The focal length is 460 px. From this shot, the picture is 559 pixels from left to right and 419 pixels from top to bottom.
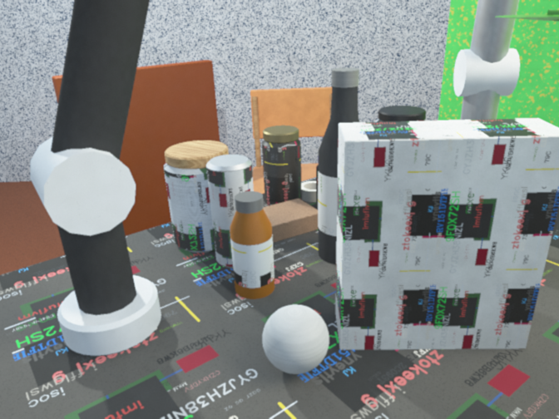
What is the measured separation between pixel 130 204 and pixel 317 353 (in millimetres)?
205

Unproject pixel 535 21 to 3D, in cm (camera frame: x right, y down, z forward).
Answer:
(47.1, -34.7, 83.7)

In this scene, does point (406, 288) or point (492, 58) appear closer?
point (406, 288)

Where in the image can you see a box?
(444, 230)

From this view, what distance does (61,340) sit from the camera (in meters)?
0.458

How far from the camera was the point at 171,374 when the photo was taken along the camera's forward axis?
16.12 inches

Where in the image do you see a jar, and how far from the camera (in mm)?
(191, 193), 568 mm

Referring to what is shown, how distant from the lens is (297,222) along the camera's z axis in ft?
2.087

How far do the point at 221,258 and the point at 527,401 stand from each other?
0.350m

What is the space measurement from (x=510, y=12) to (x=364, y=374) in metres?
0.510

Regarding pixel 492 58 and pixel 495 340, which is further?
pixel 492 58

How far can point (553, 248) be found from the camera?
1.924 ft

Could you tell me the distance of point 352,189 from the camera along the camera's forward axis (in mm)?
362

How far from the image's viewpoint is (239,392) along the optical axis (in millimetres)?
387

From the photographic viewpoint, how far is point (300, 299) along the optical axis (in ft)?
1.657

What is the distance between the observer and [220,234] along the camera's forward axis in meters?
0.550

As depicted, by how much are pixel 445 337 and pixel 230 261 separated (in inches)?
10.32

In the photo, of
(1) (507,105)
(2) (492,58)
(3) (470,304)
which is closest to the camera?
(3) (470,304)

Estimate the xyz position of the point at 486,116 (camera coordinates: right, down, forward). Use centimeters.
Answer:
(30.5, -13.7, 67.1)
